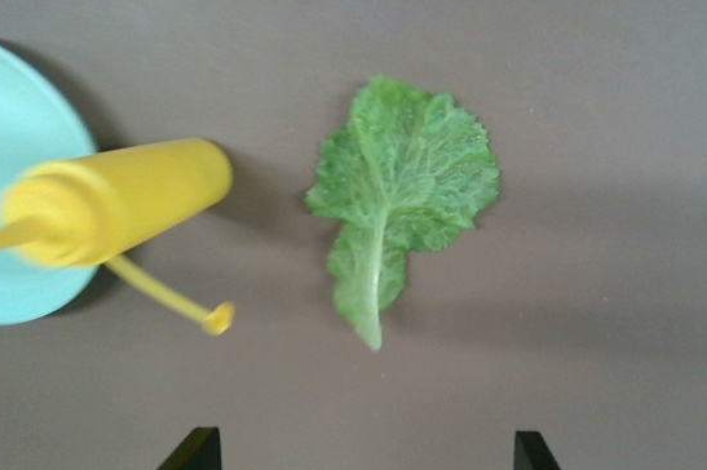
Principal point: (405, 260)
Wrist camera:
**Give the position of the yellow squeeze bottle in the camera frame (x forward, y right, z down), in centimeters.**
(20.0, -13.1, -1.9)

**Report the 3D vector pointing from the gripper's fingertips to the lettuce leaf. Axes: x forward, y right, z down. Units: centimeters.**
(15.9, 1.3, -11.6)

